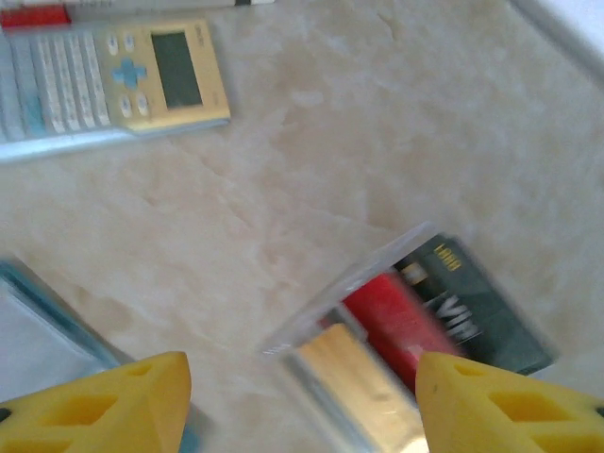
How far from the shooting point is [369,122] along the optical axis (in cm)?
28.4

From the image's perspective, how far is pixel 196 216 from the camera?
0.799 feet

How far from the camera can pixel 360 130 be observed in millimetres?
281

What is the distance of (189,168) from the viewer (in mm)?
250

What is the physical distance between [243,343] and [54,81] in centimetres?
20.0

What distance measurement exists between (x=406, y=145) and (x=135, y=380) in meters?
0.259

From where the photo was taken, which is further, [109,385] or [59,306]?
[59,306]

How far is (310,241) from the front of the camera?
254 millimetres

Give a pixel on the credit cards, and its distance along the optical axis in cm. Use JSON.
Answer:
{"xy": [401, 326], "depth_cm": 19.7}

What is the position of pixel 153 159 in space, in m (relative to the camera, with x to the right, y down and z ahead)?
(-0.099, -0.047, 0.246)

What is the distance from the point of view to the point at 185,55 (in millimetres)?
252

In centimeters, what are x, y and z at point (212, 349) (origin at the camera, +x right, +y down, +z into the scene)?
(-5.5, 7.3, 22.7)

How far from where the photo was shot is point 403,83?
0.980ft

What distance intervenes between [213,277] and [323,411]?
0.104 m

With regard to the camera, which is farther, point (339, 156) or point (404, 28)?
point (404, 28)

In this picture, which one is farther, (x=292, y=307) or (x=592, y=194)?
(x=592, y=194)

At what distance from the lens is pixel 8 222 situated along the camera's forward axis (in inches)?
8.70

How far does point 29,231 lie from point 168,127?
0.105 metres

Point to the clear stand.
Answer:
(329, 303)
